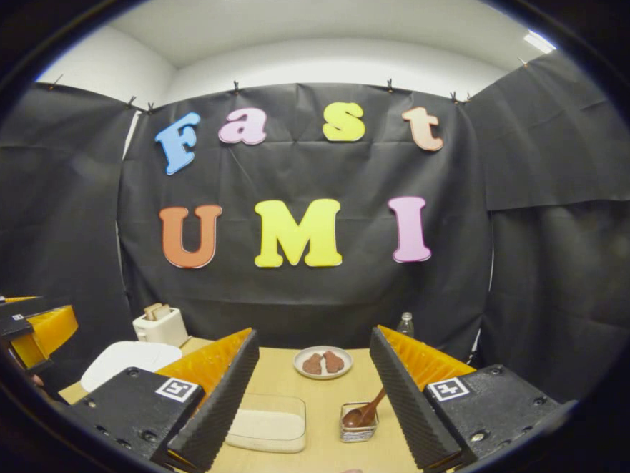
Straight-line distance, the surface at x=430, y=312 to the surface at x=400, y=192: 61 centimeters.
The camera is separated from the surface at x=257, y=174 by 92 centimeters.
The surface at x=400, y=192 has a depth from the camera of 93 centimeters.
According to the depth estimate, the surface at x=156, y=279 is 85 centimeters from the camera.
